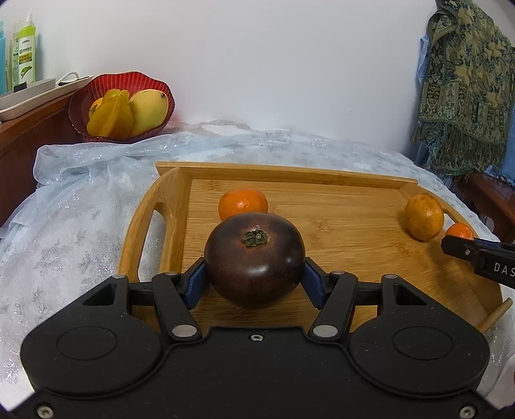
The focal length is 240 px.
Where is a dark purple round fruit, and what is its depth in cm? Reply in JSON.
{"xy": [254, 253], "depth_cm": 12.4}
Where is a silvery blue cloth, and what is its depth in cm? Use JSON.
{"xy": [61, 242], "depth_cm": 17.4}
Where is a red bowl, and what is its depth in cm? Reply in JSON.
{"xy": [133, 82], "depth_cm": 42.3}
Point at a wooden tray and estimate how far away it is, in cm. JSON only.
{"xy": [347, 216], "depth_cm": 24.8}
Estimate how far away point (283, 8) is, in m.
0.423
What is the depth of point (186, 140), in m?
0.352
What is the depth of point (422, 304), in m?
0.066
